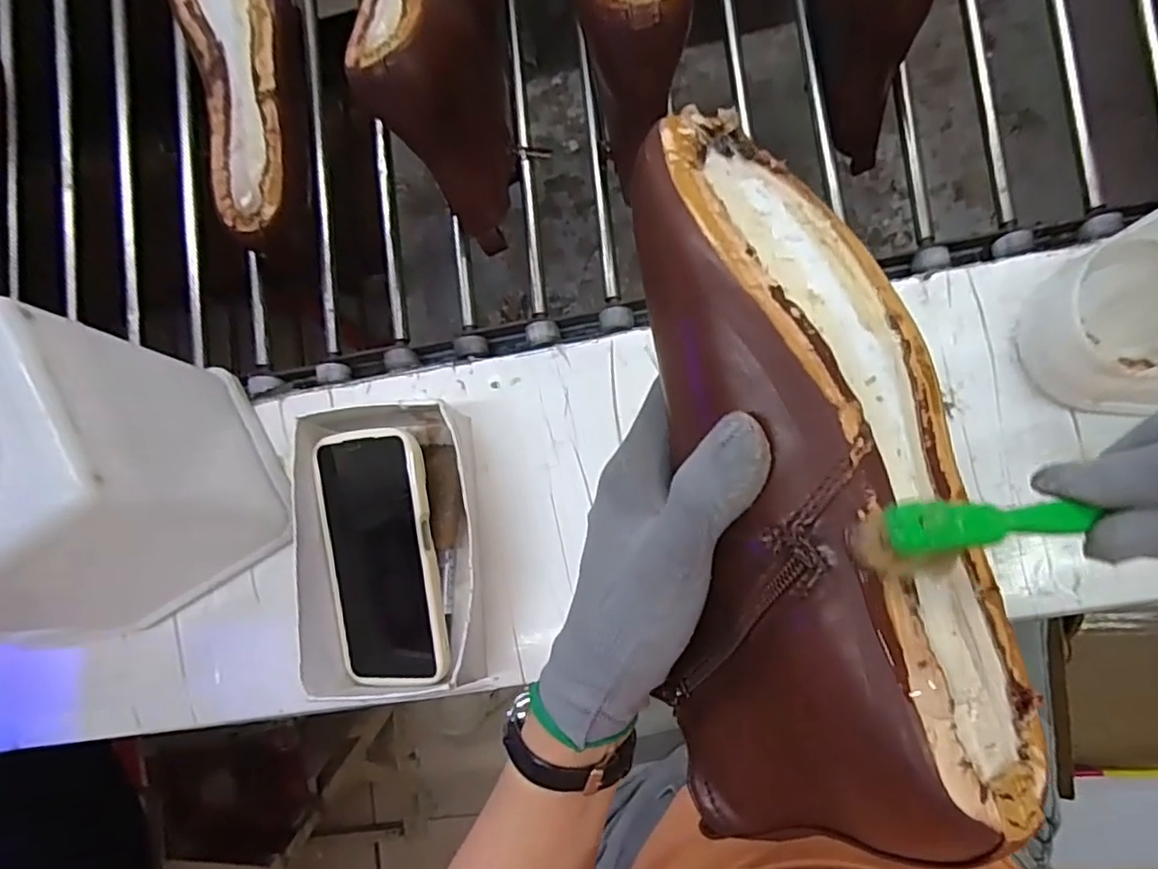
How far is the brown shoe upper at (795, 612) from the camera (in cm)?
22.1
